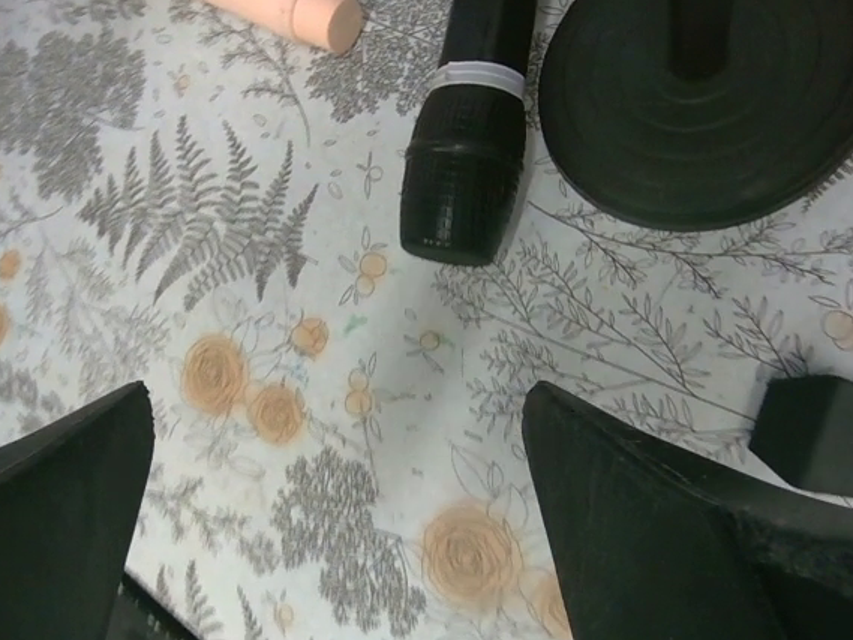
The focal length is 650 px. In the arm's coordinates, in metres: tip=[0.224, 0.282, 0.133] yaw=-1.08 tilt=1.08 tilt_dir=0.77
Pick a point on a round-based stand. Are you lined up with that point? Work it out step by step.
Round-based stand: at (715, 65)
Where the gripper would land if lowered vertically: (485, 401)
Offset right in the picture ≈ 0.088 m
Offset up in the picture ≈ 0.107 m
Picture right, in the arm's axes = (cos(yaw), sin(yaw)) = (cos(-1.08), sin(-1.08)) = (0.471, -0.882)
Picture up, in the arm's axes = (-sin(yaw), cos(yaw)) = (0.882, 0.471)
Move = offset right * picture right + offset up * picture up = 0.088 * (0.471, -0.882) + 0.107 * (0.882, 0.471) = (0.136, -0.027) m
Target = tip + move = (0.224, 0.282) + (0.136, -0.027) = (0.360, 0.255) m
Distance to move = sqrt(0.136^2 + (-0.027)^2) = 0.139 m
Lined up (within 0.02 m)? 0.139 >= 0.02, so no
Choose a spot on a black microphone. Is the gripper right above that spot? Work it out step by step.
Black microphone: at (463, 153)
Where the gripper would land if lowered vertically: (485, 401)
Offset right in the picture ≈ 0.008 m, ignoring height (the point only appears left of the landing spot because of the viewpoint)
Offset up in the picture ≈ 0.087 m
Picture right, in the arm's axes = (cos(yaw), sin(yaw)) = (cos(-1.08), sin(-1.08)) = (0.471, -0.882)
Picture up, in the arm's axes = (-sin(yaw), cos(yaw)) = (0.882, 0.471)
Move = offset right * picture right + offset up * picture up = 0.008 * (0.471, -0.882) + 0.087 * (0.882, 0.471) = (0.081, 0.034) m
Target = tip + move = (0.224, 0.282) + (0.081, 0.034) = (0.305, 0.316) m
Distance to move = sqrt(0.081^2 + 0.034^2) = 0.088 m
Lined up (within 0.02 m)? 0.088 >= 0.02, so no
